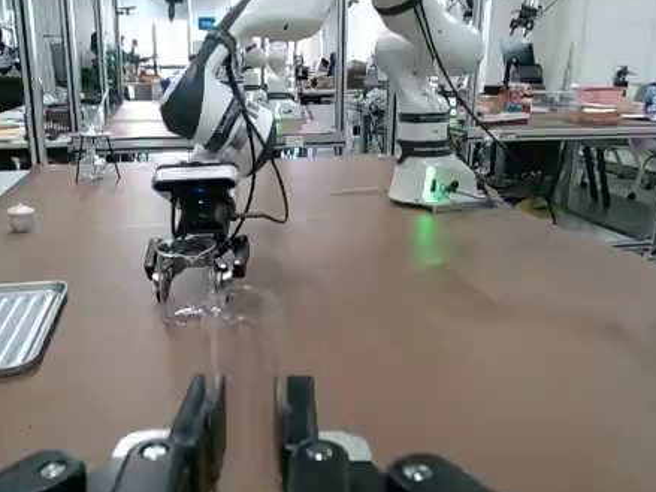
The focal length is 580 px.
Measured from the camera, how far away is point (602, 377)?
631mm

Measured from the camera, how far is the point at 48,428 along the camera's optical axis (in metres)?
0.52

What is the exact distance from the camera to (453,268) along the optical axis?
93.8 cm

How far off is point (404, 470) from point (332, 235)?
0.99 meters

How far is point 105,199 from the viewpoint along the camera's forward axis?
1.35 metres

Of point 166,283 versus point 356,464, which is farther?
point 166,283

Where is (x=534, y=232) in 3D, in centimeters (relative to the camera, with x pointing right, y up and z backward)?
(39.3, 2.7, -114.0)

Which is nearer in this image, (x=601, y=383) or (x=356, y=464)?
(x=356, y=464)

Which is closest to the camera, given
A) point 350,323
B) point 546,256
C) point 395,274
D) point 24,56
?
point 350,323

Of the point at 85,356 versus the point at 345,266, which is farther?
the point at 345,266

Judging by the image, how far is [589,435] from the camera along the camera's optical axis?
0.54 meters

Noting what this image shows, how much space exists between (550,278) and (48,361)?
2.315 feet

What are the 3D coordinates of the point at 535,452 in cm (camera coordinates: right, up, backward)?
(17.5, -17.4, -51.2)

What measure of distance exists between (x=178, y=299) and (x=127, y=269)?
162 mm

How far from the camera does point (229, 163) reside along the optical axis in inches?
32.51

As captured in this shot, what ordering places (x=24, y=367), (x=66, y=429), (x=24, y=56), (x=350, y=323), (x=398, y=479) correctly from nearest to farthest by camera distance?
(x=398, y=479)
(x=66, y=429)
(x=24, y=367)
(x=350, y=323)
(x=24, y=56)

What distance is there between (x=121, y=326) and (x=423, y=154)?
82.5cm

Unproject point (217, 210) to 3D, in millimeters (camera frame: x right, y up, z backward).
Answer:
(-156, 51, -805)

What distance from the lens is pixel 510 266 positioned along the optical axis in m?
0.95

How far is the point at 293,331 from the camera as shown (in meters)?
0.72

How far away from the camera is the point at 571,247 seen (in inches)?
41.37

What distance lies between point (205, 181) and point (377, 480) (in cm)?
70.4

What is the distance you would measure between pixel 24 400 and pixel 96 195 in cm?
91.2
